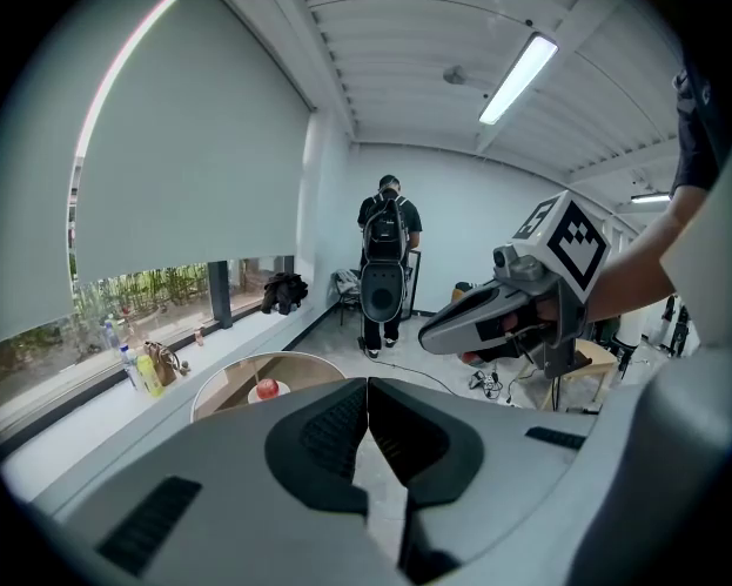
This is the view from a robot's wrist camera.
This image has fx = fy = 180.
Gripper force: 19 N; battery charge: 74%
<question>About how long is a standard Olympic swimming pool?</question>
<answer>A standard Olympic swimming pool is 50 meters long.</answer>
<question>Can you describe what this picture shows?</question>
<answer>A fisheye view from a gripper shows a white-walled room with large window blinds, a round table holding a red fruit, a person in dark clothes facing away, and another arm holding a gray device with black-and-white markers.</answer>
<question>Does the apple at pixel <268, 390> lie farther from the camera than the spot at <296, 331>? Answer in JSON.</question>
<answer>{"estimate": false}</answer>
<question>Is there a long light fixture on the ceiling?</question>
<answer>Yes, a long light fixture is on the ceiling.</answer>
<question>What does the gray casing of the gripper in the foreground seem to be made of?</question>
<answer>It seems to be made of plastic.</answer>
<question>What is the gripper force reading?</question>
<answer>The gripper force reading is 19 N.</answer>
